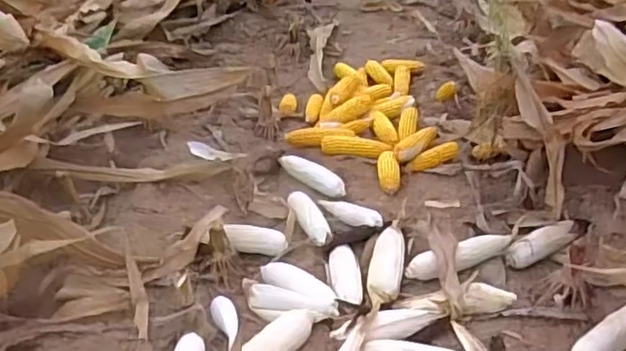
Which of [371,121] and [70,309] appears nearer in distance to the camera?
[70,309]

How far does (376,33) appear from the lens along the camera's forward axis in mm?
2535

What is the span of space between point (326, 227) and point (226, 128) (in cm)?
57.9

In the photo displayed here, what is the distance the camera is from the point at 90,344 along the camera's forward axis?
1075 mm

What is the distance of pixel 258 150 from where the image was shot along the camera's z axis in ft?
5.746

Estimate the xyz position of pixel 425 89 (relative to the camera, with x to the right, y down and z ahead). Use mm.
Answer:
(355, -272, 2000)

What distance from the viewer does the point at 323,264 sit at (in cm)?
129.6

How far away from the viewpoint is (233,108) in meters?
1.855

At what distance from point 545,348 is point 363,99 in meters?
0.913

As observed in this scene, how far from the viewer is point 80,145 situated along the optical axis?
1.630 metres

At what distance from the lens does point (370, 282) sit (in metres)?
1.172

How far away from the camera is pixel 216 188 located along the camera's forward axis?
60.72 inches

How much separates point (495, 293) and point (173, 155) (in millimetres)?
894

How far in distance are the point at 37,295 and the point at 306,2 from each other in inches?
75.80

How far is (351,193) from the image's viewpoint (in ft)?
5.019

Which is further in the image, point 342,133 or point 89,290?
point 342,133

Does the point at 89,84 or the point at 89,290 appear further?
the point at 89,84

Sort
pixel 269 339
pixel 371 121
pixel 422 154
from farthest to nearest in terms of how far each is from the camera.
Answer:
pixel 371 121 > pixel 422 154 > pixel 269 339

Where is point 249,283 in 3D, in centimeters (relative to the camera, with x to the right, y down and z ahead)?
(-12.5, 21.4, 125.5)

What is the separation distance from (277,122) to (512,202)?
0.694 meters

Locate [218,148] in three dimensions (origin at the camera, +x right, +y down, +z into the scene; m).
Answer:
(-0.253, -0.073, 1.699)

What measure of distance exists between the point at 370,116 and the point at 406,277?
676mm

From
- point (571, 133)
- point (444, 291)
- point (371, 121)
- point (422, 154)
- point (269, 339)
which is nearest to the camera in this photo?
point (269, 339)
